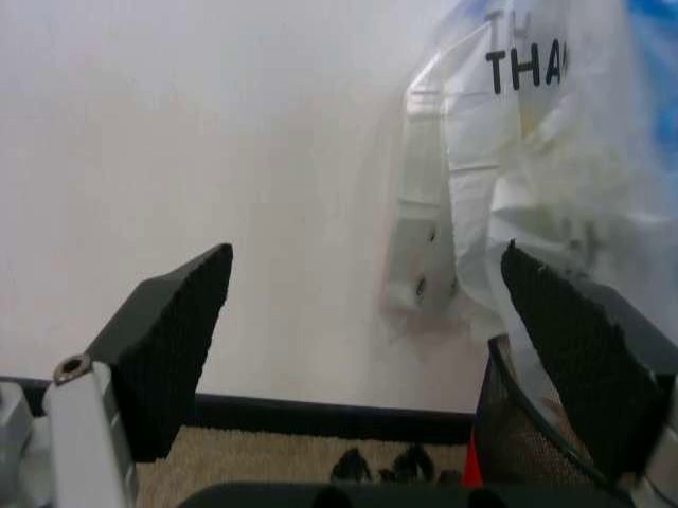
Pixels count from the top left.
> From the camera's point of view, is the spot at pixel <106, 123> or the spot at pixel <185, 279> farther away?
spot at pixel <106, 123>
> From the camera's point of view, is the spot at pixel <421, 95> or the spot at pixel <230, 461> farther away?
spot at pixel <230, 461>
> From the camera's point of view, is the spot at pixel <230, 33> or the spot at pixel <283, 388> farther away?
spot at pixel <283, 388>
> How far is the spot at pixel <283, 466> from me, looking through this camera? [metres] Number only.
0.524
